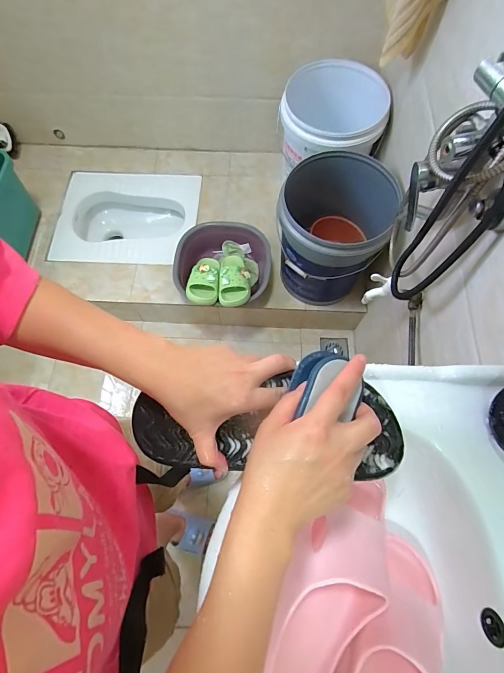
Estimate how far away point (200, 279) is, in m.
1.065
